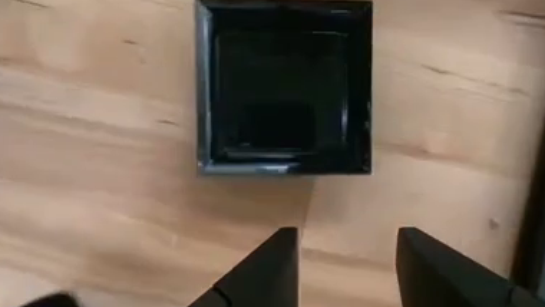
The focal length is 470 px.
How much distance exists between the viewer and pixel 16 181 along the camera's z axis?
0.585 feet

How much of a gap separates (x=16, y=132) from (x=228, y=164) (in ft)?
0.257

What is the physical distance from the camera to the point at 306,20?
0.559 ft

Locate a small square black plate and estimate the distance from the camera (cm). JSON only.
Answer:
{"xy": [283, 88], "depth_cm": 17.8}

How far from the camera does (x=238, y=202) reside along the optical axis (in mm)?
181

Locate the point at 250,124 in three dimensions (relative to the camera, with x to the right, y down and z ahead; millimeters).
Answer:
(-8, -11, 178)

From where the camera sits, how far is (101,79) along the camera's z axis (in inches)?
6.99

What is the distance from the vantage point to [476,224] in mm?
185

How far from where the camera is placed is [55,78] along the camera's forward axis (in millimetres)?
177

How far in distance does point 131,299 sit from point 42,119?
0.075 metres

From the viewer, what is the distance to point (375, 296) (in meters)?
0.184

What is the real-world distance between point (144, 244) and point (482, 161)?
0.138m

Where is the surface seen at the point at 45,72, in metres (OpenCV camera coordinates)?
(-0.083, -0.030, 0.177)

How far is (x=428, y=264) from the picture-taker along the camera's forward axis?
3.19 inches

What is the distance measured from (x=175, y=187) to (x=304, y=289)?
64mm
